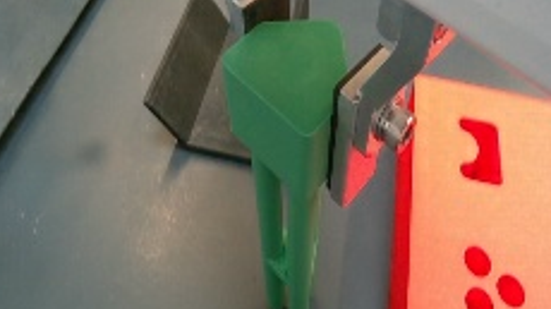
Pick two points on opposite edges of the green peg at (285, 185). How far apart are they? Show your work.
True span: about 13.7 cm
Opposite edges: (285, 22), (285, 298)
Span in pixels = 298 - 22 = 276 px
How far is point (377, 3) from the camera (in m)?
0.395
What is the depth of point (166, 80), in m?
0.297
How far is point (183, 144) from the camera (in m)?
0.305
